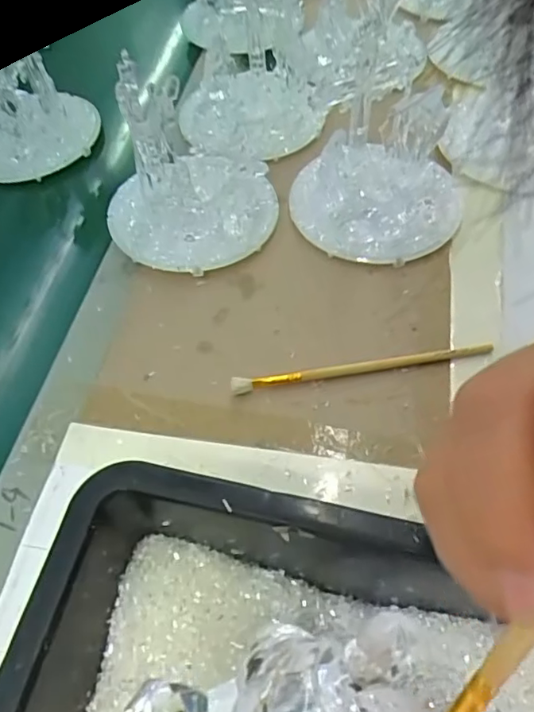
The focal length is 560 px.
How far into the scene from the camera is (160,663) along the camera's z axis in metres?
0.243

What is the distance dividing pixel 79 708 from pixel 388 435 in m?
0.205

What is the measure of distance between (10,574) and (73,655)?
0.081 metres

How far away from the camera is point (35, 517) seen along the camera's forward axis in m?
0.313

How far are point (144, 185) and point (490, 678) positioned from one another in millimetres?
394

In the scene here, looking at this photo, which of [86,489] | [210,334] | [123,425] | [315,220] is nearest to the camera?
[86,489]

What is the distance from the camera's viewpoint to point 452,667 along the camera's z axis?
25.2 cm

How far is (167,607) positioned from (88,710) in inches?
1.96

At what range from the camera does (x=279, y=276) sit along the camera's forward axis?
0.406m

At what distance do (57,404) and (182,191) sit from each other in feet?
0.535

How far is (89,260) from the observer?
1.951ft

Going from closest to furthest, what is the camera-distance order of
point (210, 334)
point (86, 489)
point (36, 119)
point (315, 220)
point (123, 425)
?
point (86, 489) → point (123, 425) → point (210, 334) → point (315, 220) → point (36, 119)

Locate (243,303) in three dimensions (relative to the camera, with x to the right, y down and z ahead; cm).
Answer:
(-1.7, -3.7, 39.6)

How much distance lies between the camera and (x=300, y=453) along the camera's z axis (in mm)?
330

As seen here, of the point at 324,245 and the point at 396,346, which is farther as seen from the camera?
the point at 324,245

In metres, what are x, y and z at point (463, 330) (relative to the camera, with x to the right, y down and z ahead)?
(0.130, -0.016, 0.370)

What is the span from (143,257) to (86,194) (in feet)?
0.682

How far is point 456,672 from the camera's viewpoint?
251 millimetres

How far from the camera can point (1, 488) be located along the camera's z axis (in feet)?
1.075

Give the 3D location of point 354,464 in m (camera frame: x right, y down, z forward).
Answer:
(0.050, 0.062, 0.322)

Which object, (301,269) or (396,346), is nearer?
(396,346)

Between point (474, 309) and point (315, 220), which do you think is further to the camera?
point (315, 220)

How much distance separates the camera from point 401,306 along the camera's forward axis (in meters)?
0.386
